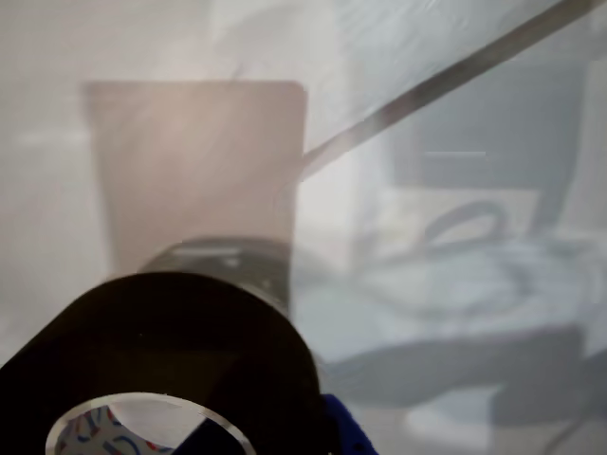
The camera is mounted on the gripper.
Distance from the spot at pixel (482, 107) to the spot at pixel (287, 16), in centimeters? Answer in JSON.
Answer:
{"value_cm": 6.2}
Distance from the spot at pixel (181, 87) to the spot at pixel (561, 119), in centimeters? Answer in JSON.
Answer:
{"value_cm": 11.5}
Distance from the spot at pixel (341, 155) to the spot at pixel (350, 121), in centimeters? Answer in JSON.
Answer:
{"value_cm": 1.1}
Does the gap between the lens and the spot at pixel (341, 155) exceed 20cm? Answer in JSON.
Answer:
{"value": false}
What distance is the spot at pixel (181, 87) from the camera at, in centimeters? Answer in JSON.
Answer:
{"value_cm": 10.0}
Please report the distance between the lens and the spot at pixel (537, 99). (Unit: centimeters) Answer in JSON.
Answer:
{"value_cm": 9.6}
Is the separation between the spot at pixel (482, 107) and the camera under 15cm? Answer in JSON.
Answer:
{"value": true}
